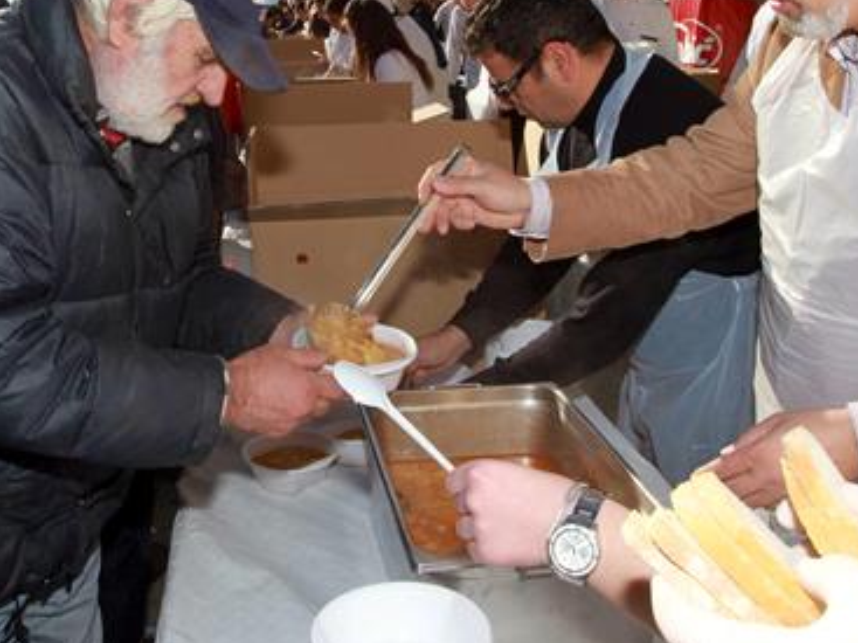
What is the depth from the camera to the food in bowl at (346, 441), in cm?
160.0
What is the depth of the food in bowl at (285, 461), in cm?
157.6
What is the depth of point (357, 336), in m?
1.54
